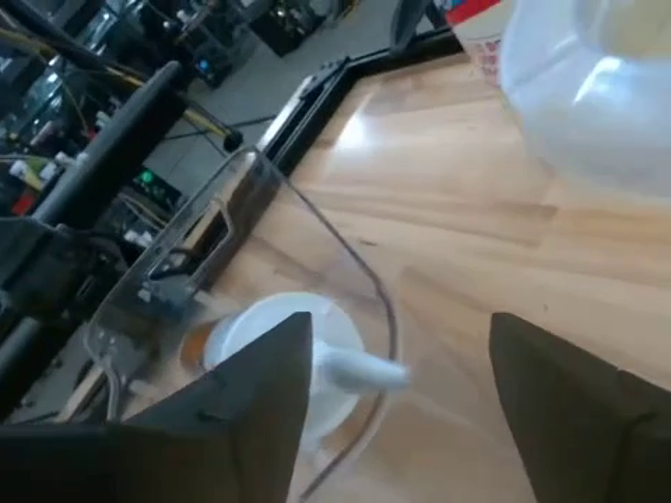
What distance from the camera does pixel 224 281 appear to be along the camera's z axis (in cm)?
47.6

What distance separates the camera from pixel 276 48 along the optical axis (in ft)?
16.18

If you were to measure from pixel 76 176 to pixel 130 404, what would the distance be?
1.392 ft

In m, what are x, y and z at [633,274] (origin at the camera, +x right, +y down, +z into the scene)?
(0.127, 0.010, 0.184)

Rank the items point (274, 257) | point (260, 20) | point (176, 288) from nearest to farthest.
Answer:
point (274, 257)
point (176, 288)
point (260, 20)

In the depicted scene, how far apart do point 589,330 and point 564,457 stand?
130 millimetres

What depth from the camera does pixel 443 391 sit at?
217 millimetres

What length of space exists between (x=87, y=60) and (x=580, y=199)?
3.997 ft

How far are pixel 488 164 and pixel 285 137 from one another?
0.33 m

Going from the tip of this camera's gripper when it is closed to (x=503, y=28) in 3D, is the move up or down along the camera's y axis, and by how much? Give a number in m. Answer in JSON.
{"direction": "up", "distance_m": 0.111}

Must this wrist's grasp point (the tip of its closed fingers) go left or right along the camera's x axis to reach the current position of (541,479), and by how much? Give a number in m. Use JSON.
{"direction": "right", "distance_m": 0.021}

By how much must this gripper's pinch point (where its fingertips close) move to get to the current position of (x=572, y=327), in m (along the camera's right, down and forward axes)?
(0.086, 0.014, 0.082)

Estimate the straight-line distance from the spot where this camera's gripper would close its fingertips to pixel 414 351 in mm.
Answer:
143

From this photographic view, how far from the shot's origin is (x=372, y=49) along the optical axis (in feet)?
1.68

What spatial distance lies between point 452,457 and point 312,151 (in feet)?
1.26

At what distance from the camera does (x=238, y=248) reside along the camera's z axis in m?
0.50

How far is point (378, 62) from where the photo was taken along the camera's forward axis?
49.5 centimetres

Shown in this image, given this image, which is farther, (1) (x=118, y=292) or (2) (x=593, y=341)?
(1) (x=118, y=292)

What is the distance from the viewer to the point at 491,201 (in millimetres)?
269

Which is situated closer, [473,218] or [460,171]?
[473,218]

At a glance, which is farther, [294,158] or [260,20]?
[260,20]

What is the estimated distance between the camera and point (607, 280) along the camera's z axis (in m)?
0.19

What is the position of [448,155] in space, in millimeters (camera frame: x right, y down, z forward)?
(83, -70, 328)

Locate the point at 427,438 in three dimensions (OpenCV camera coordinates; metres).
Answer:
(0.043, 0.088, 0.209)

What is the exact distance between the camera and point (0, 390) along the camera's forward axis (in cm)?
74.2

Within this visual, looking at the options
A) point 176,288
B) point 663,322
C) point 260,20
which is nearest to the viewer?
point 663,322

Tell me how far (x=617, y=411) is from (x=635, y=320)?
5.48 inches
